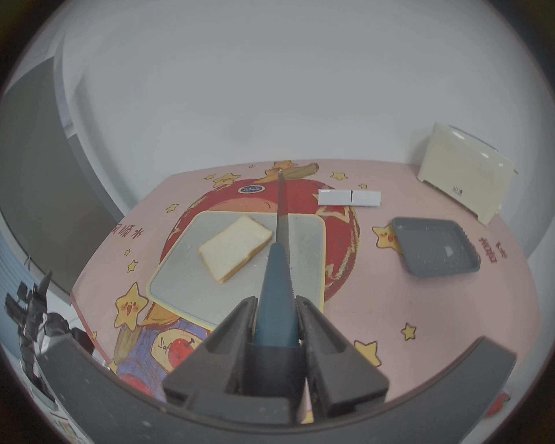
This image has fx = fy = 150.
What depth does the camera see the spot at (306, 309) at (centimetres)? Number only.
7.4
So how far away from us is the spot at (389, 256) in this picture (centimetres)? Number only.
17.4
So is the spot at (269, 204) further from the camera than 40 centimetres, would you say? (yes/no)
no
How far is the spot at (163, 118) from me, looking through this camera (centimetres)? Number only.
38.7
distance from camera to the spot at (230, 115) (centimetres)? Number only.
37.5
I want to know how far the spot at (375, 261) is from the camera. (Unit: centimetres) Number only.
17.4
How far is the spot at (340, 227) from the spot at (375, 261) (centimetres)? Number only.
7.5
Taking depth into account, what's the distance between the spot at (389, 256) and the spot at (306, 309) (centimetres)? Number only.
17.1
